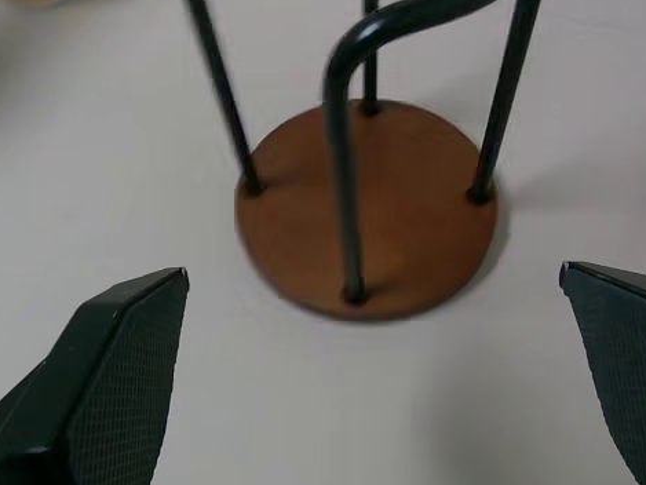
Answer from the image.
Estimate the real-world distance between the spot at (470, 294) and the spot at (449, 229).
(A) 3.8 centimetres
(B) 2.6 centimetres
Answer: B
Out of the spot at (47, 400) and the spot at (478, 279), which is closer in?
(A) the spot at (478, 279)
(B) the spot at (47, 400)
Answer: B
How far does the spot at (291, 301) lie from the point of view of this shot?
(A) 20.7 centimetres
(B) 12.3 centimetres
Answer: A
the camera and the spot at (621, 365) less than 10 centimetres apart?
(A) Yes
(B) No
Answer: A
camera to the spot at (168, 360) distance pls
(A) 4.3 centimetres
(B) 2.0 centimetres
(C) 19.6 centimetres
(D) 9.2 centimetres
Answer: D
What's the camera's distance to the spot at (449, 229)?
(A) 11.2 centimetres
(B) 21.2 centimetres
Answer: B
What's the depth to the spot at (470, 294)?
(A) 42.3 centimetres
(B) 20.3 centimetres
Answer: B
What is the Euclidean distance between the spot at (47, 400) and the spot at (478, 279)?
(A) 17.1 centimetres
(B) 8.5 centimetres
(C) 4.2 centimetres
(D) 34.5 centimetres
Answer: A
